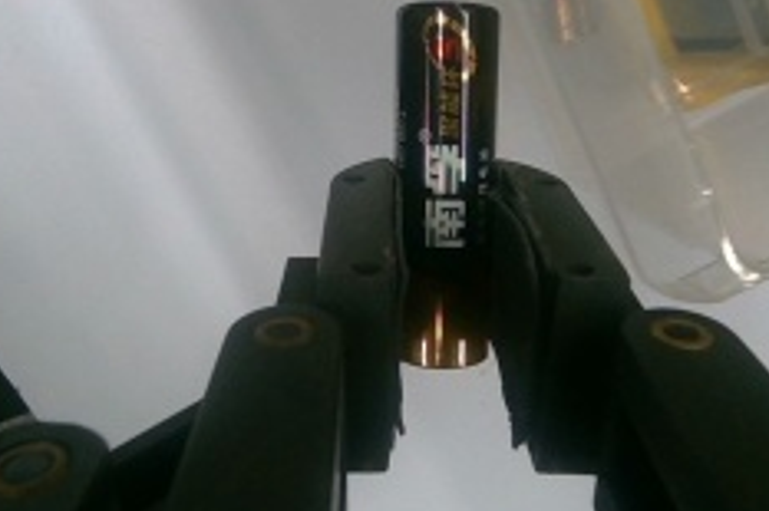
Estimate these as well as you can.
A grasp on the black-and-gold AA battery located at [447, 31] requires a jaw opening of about 1.3 cm.
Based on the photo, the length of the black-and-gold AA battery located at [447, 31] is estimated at 5.4 cm.
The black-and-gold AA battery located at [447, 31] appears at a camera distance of 9.9 cm.
